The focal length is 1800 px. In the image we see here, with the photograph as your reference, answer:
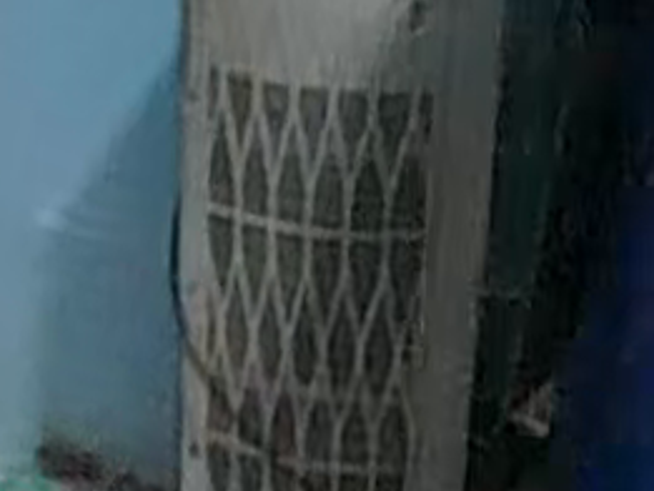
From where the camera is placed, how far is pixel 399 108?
63.53 inches

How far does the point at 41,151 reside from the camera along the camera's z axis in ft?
5.902

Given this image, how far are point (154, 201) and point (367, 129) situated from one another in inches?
12.55

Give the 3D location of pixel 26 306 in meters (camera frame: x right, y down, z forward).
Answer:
(-0.341, 0.070, 2.029)

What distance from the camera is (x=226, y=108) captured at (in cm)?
158.9

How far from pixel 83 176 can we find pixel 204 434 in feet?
0.986

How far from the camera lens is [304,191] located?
1.639 m

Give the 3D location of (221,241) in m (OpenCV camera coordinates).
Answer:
(-0.095, -0.003, 1.627)

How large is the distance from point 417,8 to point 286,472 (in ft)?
1.563

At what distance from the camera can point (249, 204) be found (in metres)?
1.625

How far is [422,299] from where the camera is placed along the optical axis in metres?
1.722

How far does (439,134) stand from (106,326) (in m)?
0.561

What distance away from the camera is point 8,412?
85.26 inches

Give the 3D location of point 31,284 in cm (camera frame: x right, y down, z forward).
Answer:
(-33.0, 4.3, 199.8)

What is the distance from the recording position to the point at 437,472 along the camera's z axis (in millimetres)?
1752

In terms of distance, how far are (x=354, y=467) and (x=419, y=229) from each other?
0.242m

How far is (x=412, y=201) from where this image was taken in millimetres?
1675
